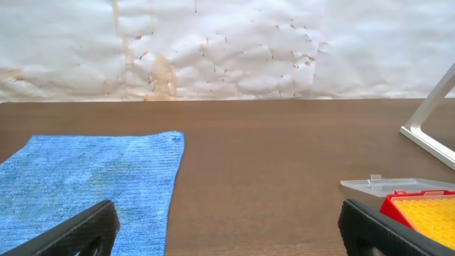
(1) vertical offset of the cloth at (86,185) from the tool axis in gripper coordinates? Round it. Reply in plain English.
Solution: Shift 15cm down.
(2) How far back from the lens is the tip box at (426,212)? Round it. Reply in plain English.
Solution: Close to 25cm.
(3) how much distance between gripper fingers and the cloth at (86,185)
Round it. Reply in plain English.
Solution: I'd put it at 31cm.
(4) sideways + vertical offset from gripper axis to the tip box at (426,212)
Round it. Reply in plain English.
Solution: It's 22cm right and 12cm down.
